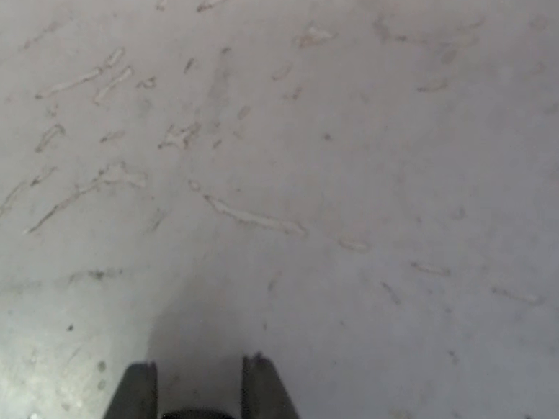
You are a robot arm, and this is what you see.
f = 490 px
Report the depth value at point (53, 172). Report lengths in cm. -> Around 9.3 cm.
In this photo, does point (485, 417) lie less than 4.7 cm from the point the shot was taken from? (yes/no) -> No
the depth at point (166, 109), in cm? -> Point (166, 109) sits about 9.2 cm away.
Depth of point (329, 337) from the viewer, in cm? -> Estimated at 10.5 cm.
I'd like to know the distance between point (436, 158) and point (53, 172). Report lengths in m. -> I'd say 0.075 m.
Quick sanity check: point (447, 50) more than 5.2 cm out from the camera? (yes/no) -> Yes
